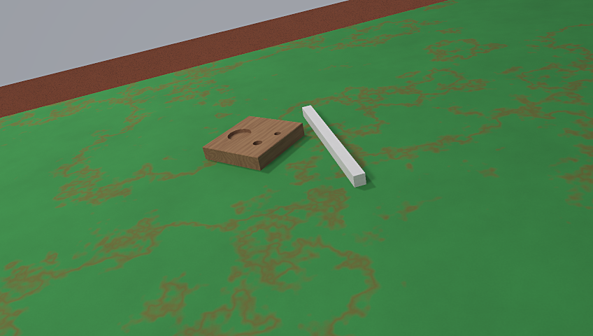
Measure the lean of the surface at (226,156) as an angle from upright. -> 0 degrees
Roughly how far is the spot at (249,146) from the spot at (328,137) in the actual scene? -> 6.4 cm
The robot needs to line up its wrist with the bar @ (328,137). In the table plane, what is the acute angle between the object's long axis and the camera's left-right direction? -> 76 degrees
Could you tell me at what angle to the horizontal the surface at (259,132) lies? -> 0 degrees
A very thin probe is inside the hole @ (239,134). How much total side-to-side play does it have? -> 2.1 cm
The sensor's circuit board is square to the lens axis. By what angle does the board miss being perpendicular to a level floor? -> 29 degrees
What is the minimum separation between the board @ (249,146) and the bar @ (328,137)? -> 1.0 cm
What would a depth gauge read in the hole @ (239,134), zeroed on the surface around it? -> 0.3 cm
